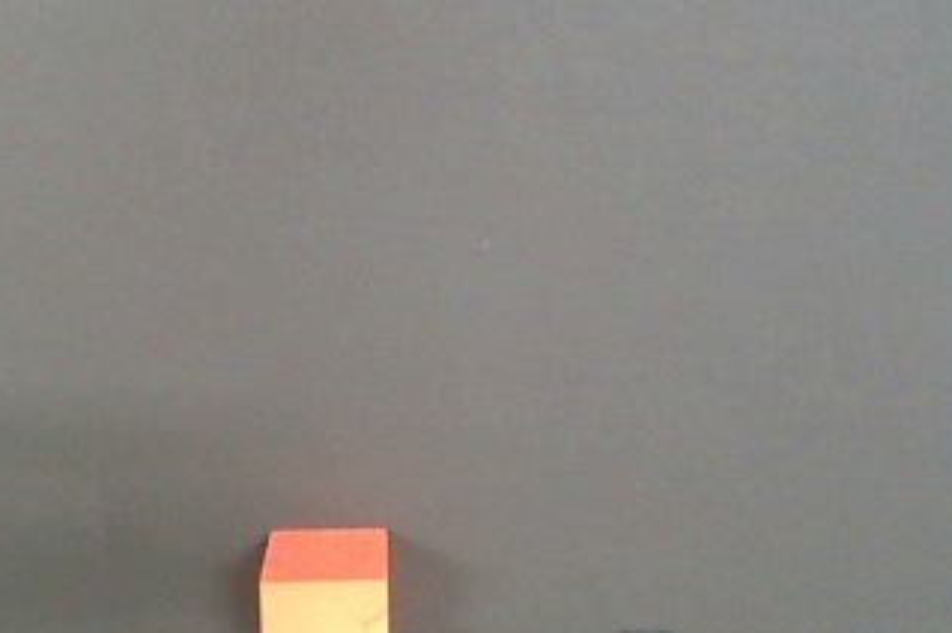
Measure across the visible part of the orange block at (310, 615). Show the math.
Real span: about 6.3 cm
Edges: (258, 615), (389, 615)
Apparent span = 389 - 258 = 131 px
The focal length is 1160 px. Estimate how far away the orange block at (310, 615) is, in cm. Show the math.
Distance = focal length * real span / apparent span = 1160 * 6.3 / 131 = 55.8 cm
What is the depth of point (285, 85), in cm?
56.2
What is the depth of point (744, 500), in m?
0.590
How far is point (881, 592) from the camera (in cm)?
59.7
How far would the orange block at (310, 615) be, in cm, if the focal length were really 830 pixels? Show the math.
Distance = focal length * real span / apparent span = 830 * 6.3 / 131 = 39.9 cm
